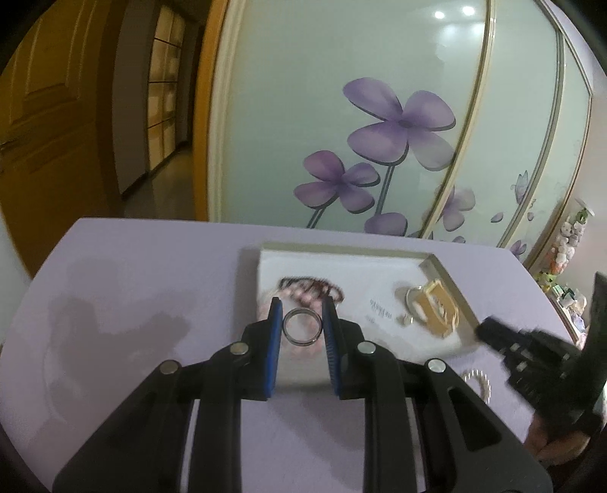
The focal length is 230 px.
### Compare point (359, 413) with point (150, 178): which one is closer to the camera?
The nearer to the camera, of point (359, 413) and point (150, 178), is point (359, 413).

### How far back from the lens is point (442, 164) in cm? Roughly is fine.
Point (442, 164) has a depth from the camera of 70 cm.

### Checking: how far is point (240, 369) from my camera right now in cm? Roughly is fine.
Relative to the camera, point (240, 369) sits at a depth of 7 cm.

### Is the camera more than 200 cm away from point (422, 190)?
no

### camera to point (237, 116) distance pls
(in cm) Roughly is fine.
The range from the camera to point (237, 116) is 53 cm.

